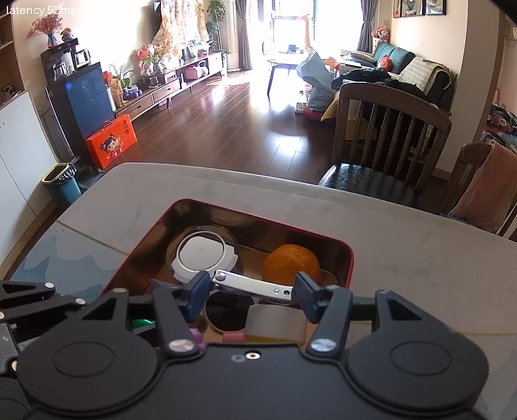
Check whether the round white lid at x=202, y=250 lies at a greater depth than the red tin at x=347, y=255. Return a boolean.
True
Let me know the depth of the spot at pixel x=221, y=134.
2.109 m
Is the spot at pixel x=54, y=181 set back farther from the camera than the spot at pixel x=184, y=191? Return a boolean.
True
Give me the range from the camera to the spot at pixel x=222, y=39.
3.322 m
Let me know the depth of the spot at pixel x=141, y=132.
2.267 m
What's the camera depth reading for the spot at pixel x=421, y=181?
0.805 m
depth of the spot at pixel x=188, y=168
0.397 m
